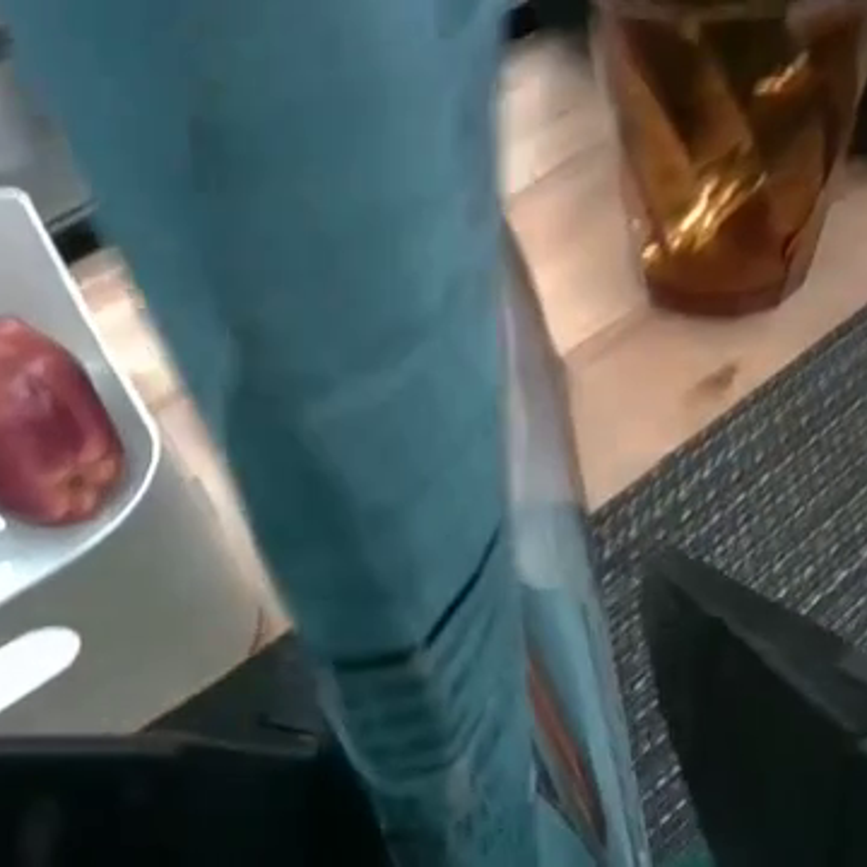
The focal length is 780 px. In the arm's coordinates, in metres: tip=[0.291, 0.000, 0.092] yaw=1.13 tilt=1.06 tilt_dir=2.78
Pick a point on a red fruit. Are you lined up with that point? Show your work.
Red fruit: at (6, 417)
Where the gripper would land if lowered vertically: (567, 791)
Gap right in the picture ≈ -0.165 m
Gap up in the picture ≈ 0.106 m
Picture right, in the arm's axes = (cos(yaw), sin(yaw)) = (cos(1.13), sin(1.13)) = (0.427, 0.904)
Picture up, in the arm's axes = (-sin(yaw), cos(yaw)) = (-0.904, 0.427)
Move = gap right × picture right + gap up × picture up = -0.165 × (0.427, 0.904) + 0.106 × (-0.904, 0.427) = (-0.166, -0.104) m
New position = tip + move = (0.291, 0.000) + (-0.166, -0.104) = (0.125, -0.104) m
Distance to move = √((-0.166)² + (-0.104)²) = 0.196 m
Lined up (within 0.02 m)? 0.196 ≥ 0.02, so no
